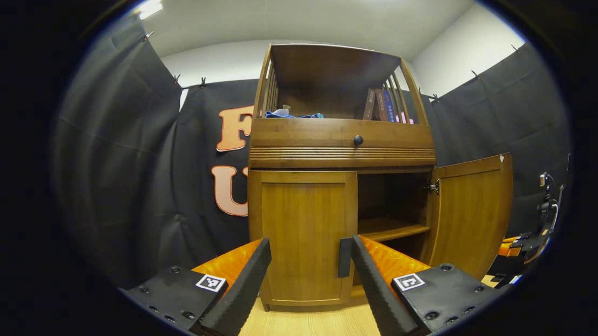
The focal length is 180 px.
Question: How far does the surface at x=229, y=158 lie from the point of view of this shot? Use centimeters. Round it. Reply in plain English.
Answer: The distance from the camera to the surface at x=229, y=158 is 93cm.

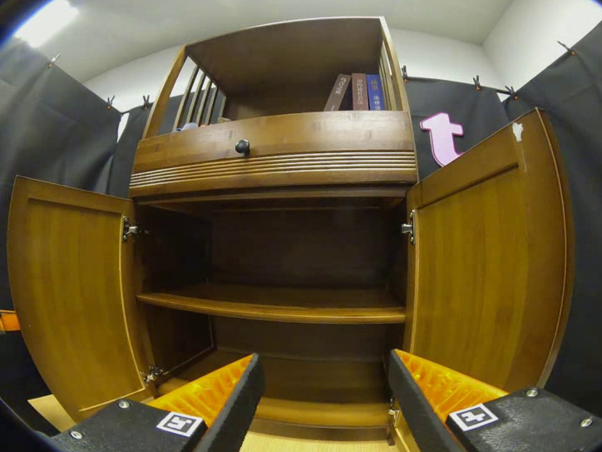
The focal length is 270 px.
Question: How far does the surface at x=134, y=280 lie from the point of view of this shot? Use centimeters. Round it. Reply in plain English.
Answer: The distance from the camera to the surface at x=134, y=280 is 50cm.

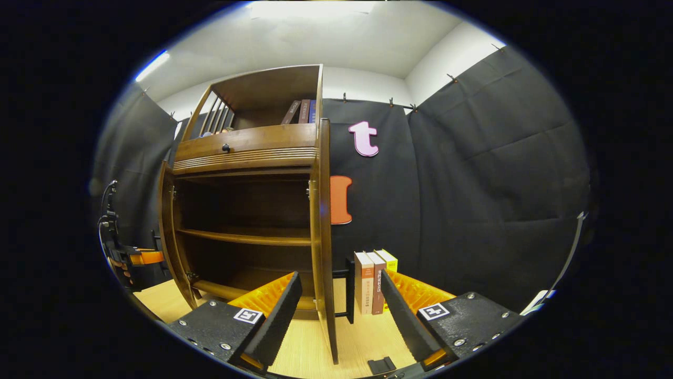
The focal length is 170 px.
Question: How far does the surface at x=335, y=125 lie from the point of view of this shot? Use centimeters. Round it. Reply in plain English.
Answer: The distance from the camera to the surface at x=335, y=125 is 112cm.

